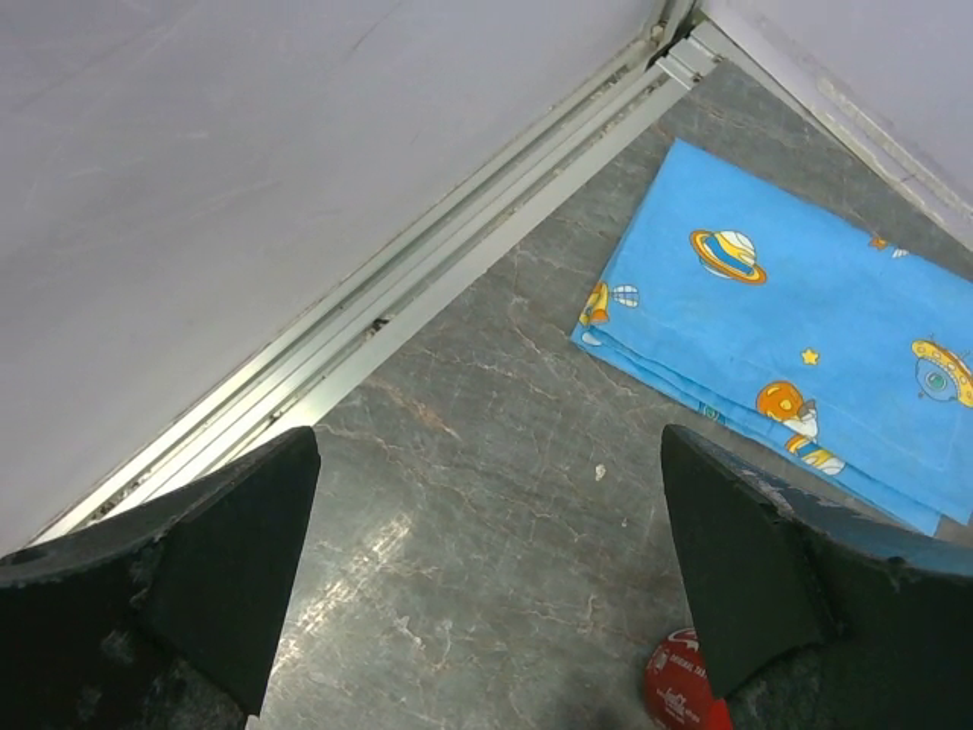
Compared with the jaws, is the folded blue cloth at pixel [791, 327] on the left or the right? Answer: Hmm, right.
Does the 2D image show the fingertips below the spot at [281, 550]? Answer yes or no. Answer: No.
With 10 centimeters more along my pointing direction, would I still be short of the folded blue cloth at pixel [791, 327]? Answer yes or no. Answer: Yes
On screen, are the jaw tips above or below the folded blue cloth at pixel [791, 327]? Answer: The jaw tips appear below the folded blue cloth at pixel [791, 327] in the photo.
